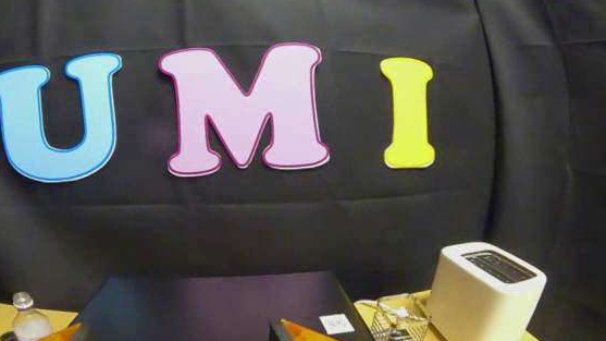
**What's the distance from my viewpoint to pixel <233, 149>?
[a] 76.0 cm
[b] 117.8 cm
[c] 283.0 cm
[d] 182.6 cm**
a

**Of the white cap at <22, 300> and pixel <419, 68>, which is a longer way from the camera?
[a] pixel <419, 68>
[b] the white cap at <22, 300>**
a

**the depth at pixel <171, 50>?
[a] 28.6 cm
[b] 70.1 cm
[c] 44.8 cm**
b

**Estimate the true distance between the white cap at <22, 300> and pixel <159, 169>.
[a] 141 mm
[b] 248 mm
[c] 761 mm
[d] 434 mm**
d

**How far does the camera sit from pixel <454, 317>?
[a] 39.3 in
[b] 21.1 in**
b

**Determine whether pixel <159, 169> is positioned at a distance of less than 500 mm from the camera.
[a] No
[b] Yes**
a

